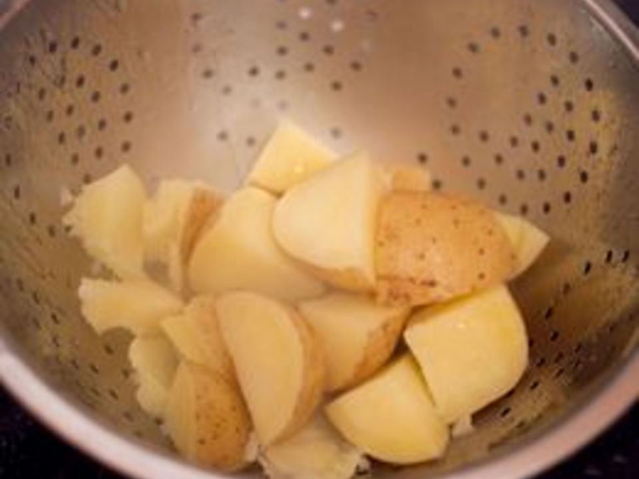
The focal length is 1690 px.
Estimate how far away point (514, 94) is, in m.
0.655
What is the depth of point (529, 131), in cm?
65.7
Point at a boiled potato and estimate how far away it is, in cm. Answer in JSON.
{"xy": [272, 362], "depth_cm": 56.8}
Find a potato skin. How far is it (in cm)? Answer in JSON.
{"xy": [436, 248], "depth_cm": 58.1}
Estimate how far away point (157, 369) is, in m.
0.602
